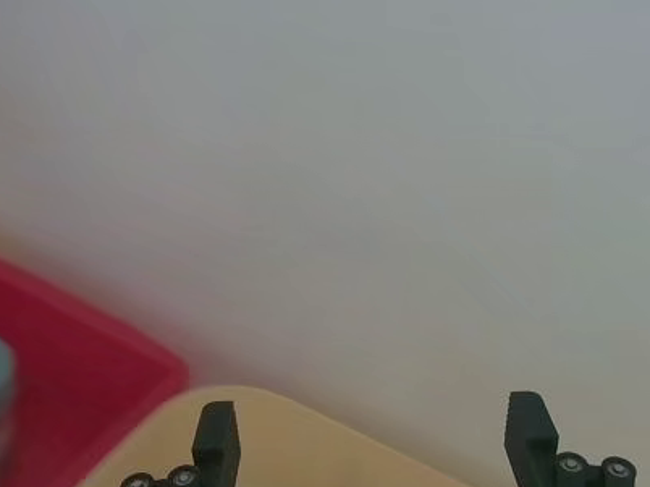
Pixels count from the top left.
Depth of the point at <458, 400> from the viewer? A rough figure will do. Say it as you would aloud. thirteen inches
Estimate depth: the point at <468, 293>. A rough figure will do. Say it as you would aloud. twelve inches
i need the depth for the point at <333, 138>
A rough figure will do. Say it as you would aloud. twelve inches
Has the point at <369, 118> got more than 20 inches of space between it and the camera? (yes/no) no
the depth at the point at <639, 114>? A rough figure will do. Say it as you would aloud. ten inches
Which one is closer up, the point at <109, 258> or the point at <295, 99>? the point at <295, 99>
